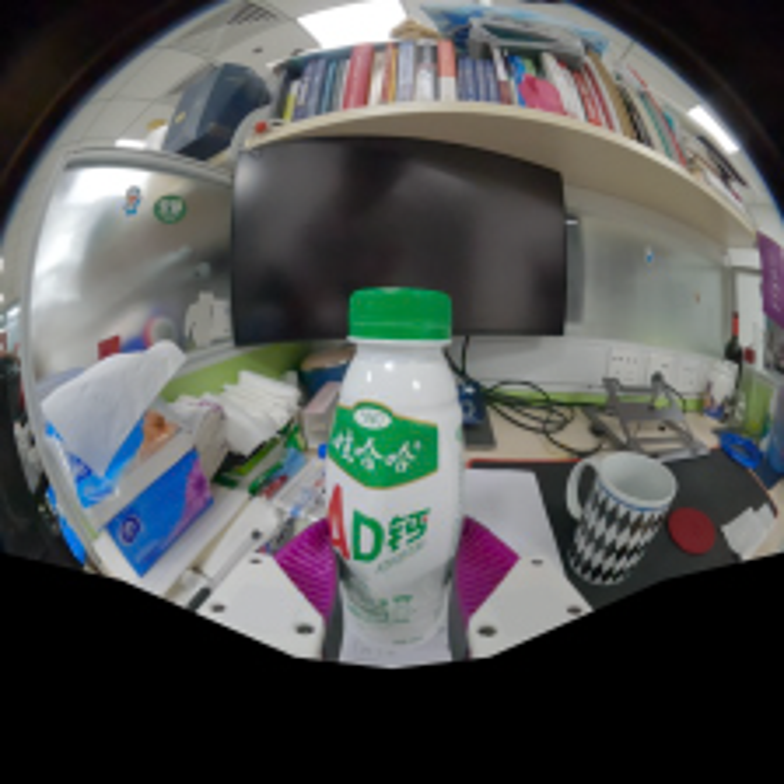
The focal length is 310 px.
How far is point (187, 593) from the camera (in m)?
0.159
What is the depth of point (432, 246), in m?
0.419
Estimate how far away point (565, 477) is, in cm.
33.5
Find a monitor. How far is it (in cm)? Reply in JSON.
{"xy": [404, 236], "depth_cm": 40.8}
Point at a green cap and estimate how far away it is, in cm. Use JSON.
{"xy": [404, 316], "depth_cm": 8.8}
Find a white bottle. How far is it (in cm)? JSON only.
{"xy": [390, 481], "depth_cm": 8.9}
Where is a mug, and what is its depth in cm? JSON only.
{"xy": [621, 512], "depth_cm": 15.8}
